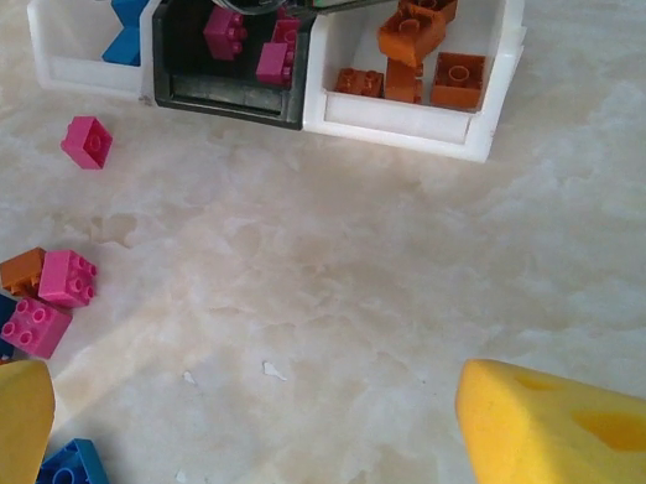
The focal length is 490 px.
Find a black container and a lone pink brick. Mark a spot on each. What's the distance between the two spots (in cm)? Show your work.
Black container: at (229, 84), depth ≈ 35.2 cm
Lone pink brick: at (88, 141), depth ≈ 38.4 cm
Offset across the image ≈ 11.9 cm
Depth offset = 38.4 − 35.2 = 3.2 cm
Distance = √(offset across the image² + depth offset²) = √(11.9² + 3.2²) = 12.3 cm
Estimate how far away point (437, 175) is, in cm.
33.1
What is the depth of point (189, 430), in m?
0.289
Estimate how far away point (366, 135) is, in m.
0.322
